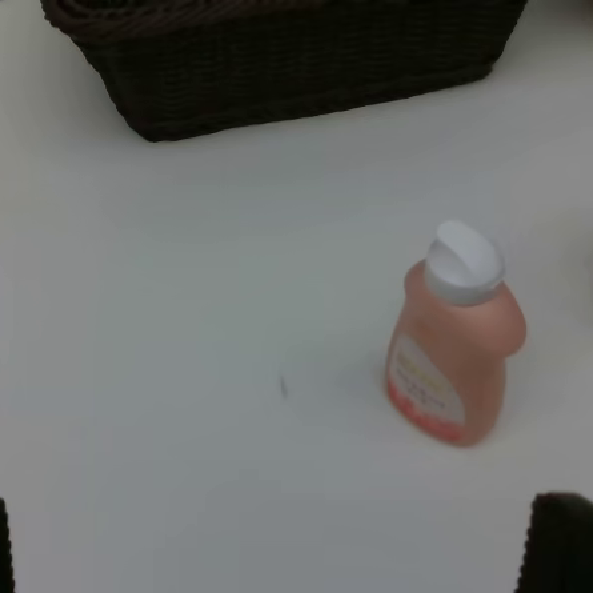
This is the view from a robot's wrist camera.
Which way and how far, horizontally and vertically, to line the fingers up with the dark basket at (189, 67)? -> The offset is 3.2 cm to the left and 3.1 cm up.
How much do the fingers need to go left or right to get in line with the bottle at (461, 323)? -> About 7.8 cm to the right.
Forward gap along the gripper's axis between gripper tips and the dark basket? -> 36.0 cm ahead.
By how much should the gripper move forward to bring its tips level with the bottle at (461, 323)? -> About 17.7 cm, forward only.
